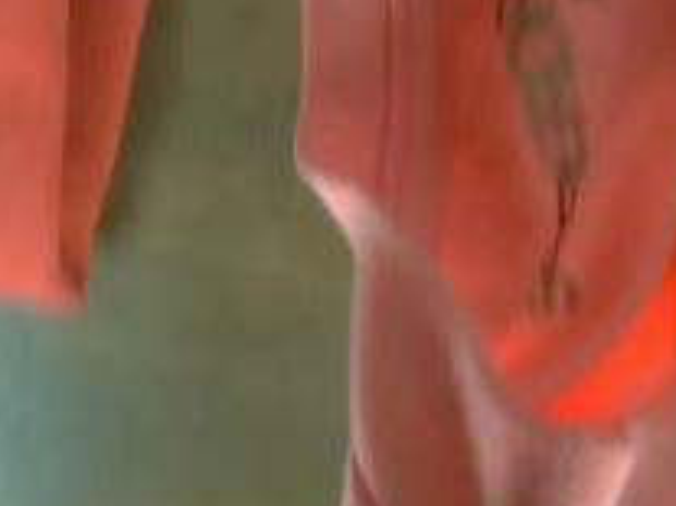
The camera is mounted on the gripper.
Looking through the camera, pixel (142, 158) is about 19.9cm away.
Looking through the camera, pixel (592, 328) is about 18.3cm away.
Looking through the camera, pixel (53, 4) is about 16.0cm away.
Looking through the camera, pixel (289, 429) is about 23.9cm away.
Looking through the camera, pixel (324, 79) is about 17.7cm away.
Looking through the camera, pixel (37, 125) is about 17.0cm away.
